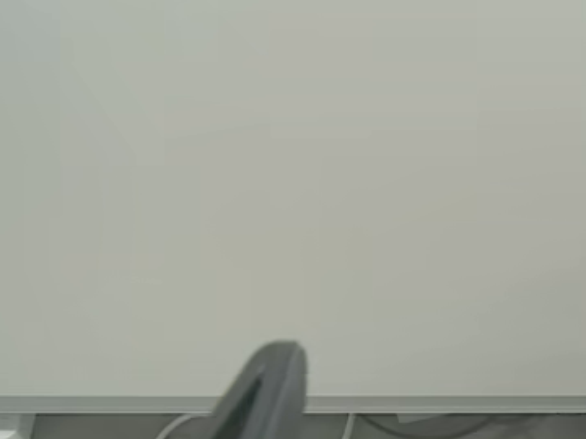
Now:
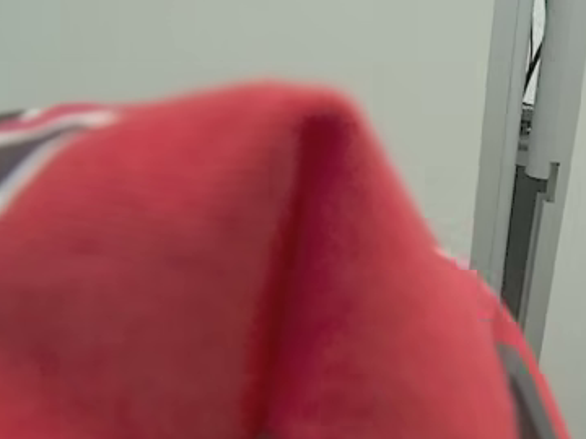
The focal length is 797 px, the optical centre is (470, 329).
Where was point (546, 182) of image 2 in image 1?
out of view
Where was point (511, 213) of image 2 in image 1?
out of view
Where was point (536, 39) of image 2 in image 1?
out of view
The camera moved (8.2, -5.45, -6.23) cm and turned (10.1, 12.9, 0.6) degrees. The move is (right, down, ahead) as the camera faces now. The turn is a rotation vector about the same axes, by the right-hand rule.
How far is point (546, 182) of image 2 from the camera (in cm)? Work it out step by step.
Match in image 1: out of view, so can't triangulate
Estimated depth ≈ 66.1 cm
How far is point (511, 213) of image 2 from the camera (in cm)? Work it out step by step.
Match in image 1: out of view, so can't triangulate
Estimated depth ≈ 67.2 cm
